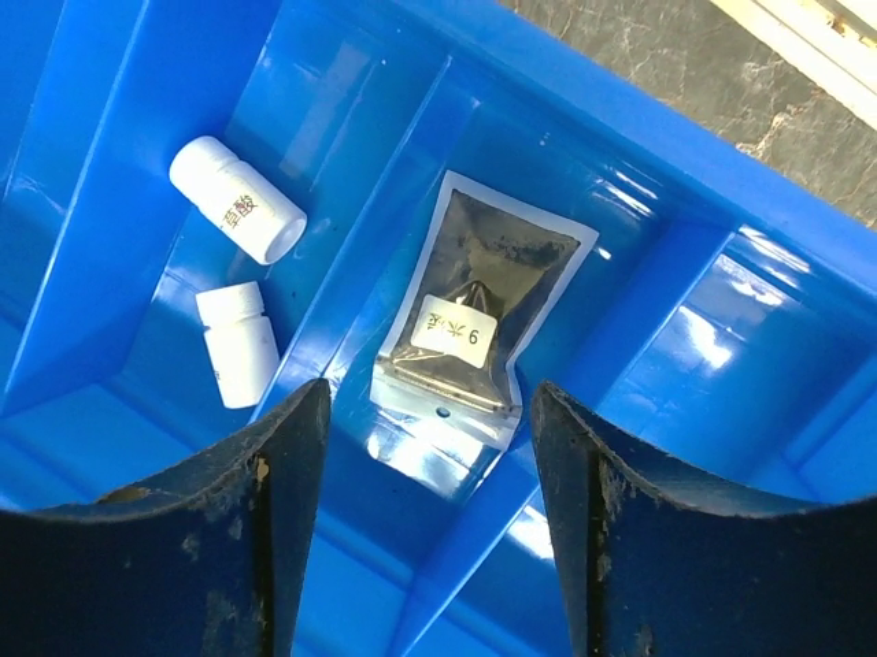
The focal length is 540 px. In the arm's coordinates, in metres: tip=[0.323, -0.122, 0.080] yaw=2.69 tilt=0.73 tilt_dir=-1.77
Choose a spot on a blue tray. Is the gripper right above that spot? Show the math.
Blue tray: at (658, 171)
Going straight down, the gripper lands at: (460, 352)
Offset right in the image: about 0.055 m
Offset up in the image: about 0.057 m
Image right, in the arm's axes = (cos(yaw), sin(yaw)) = (cos(2.69), sin(2.69)) = (-0.900, 0.436)
Image up, in the arm's axes = (-sin(yaw), cos(yaw)) = (-0.436, -0.900)
Move = offset right * image right + offset up * image up = 0.055 * (-0.900, 0.436) + 0.057 * (-0.436, -0.900) = (-0.074, -0.027) m
New position = tip + move = (0.323, -0.122) + (-0.074, -0.027) = (0.249, -0.149) m
Distance to move = sqrt((-0.074)^2 + (-0.027)^2) = 0.079 m
Lined up (within 0.02 m)? 0.079 >= 0.02, so no
